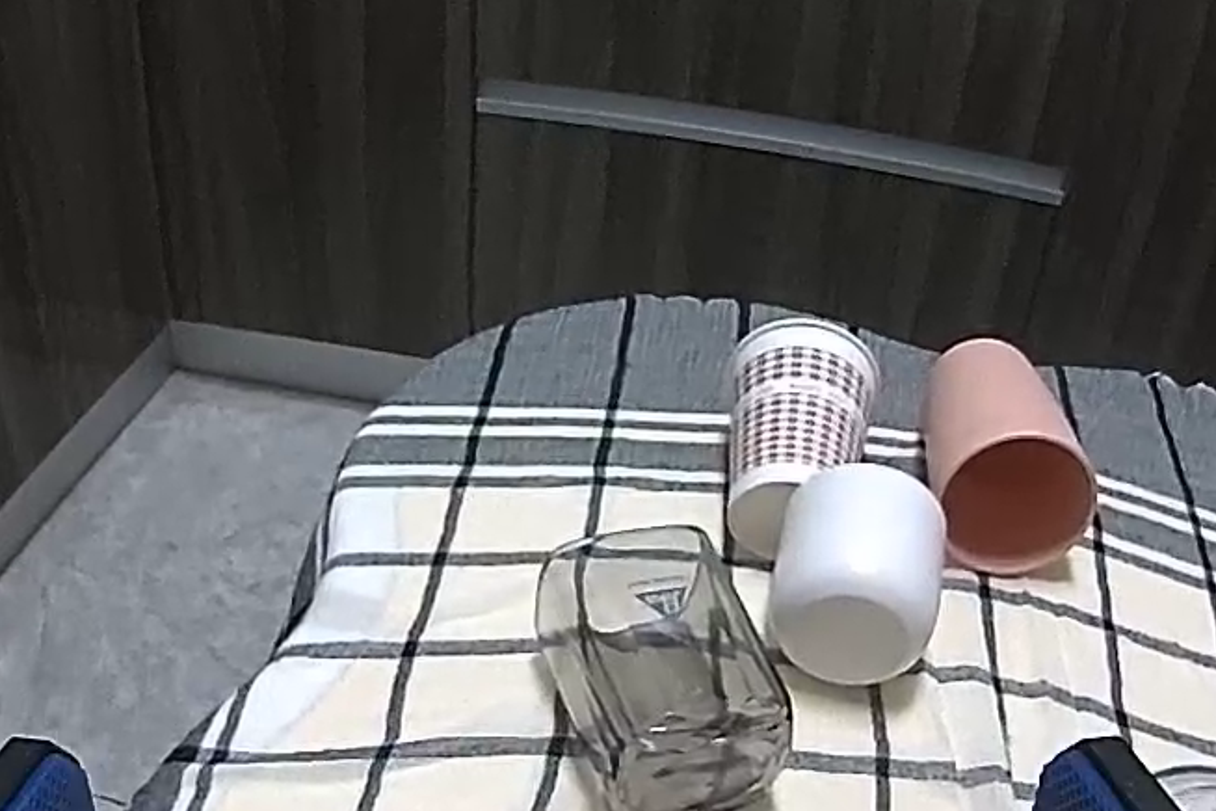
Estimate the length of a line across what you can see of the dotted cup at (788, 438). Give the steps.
True size: about 6.0 cm
Edges: (730, 436), (866, 441)
Apparent size = sqrt((866 - 730)^2 + (441 - 436)^2) = 136 px
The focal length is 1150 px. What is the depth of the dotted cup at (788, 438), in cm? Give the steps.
Distance = focal length * true size / apparent size = 1150 * 6.0 / 136 = 50.7 cm
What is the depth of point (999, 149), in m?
1.046
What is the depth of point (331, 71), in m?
1.153
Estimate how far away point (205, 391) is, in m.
1.429
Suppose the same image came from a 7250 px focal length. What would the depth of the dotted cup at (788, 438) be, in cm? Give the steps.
Distance = focal length * true size / apparent size = 7250 * 6.0 / 136 = 319.9 cm
